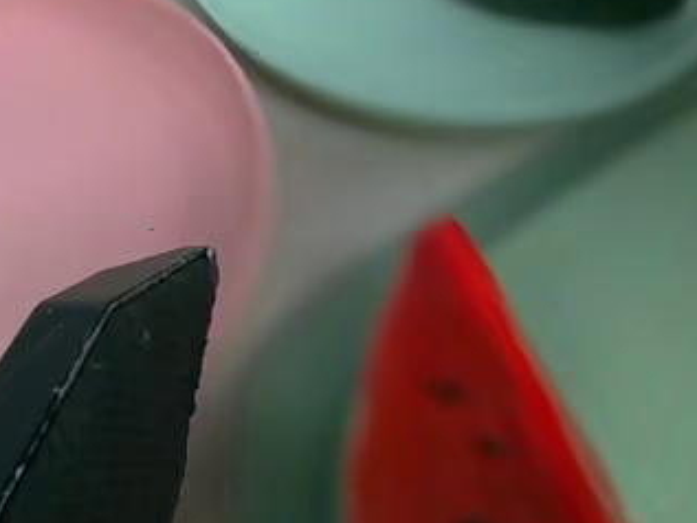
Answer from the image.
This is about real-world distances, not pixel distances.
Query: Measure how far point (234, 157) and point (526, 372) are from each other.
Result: Best guess: 13.7 centimetres.
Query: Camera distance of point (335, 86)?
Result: Looks like 25.9 centimetres.
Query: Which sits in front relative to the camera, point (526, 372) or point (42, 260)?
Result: Point (526, 372), by the look of it.
